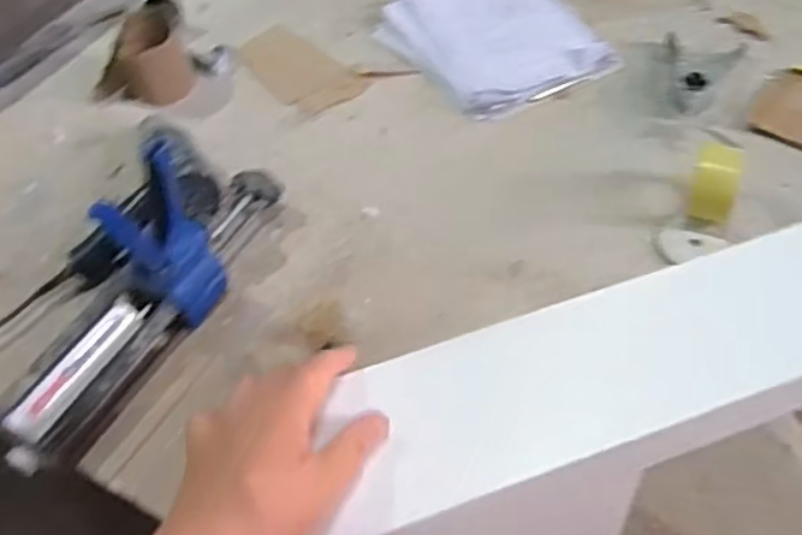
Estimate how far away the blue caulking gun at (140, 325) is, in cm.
74.3
